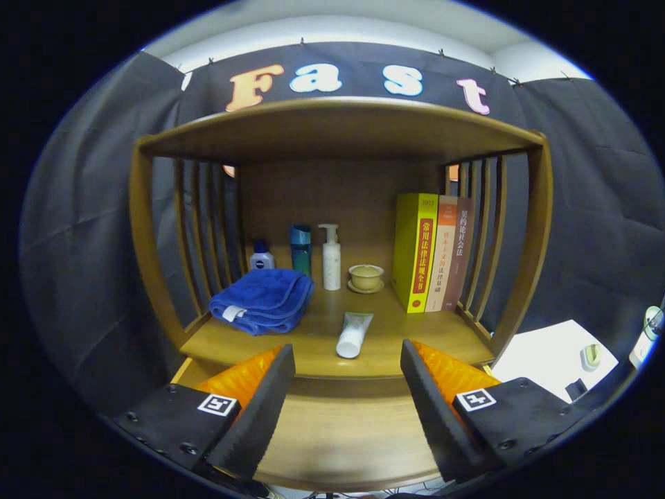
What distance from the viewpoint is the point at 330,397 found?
0.36 m

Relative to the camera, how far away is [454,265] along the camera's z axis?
42.6cm

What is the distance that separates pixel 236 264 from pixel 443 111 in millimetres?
606

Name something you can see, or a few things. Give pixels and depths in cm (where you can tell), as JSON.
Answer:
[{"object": "counter", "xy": [382, 333], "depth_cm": 40.0}, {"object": "drawer", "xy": [341, 433]}]

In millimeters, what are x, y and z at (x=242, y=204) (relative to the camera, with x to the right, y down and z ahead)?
(-254, -148, 596)

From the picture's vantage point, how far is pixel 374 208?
580mm

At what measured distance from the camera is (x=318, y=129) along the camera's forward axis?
30.6cm

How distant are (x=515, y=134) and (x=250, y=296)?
1.832ft

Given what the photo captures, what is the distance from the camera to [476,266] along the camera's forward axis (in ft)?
1.28

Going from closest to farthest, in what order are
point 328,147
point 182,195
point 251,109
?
point 251,109
point 182,195
point 328,147

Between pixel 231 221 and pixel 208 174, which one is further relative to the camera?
pixel 231 221

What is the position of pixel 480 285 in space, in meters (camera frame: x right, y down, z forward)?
(0.311, 0.086, 0.400)

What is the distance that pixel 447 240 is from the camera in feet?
1.36

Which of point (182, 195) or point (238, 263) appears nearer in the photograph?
point (182, 195)

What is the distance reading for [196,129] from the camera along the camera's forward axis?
0.754 ft

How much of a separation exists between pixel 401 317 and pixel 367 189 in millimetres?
372

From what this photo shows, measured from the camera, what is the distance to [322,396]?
1.192ft

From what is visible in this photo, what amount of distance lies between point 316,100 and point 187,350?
1.603 feet
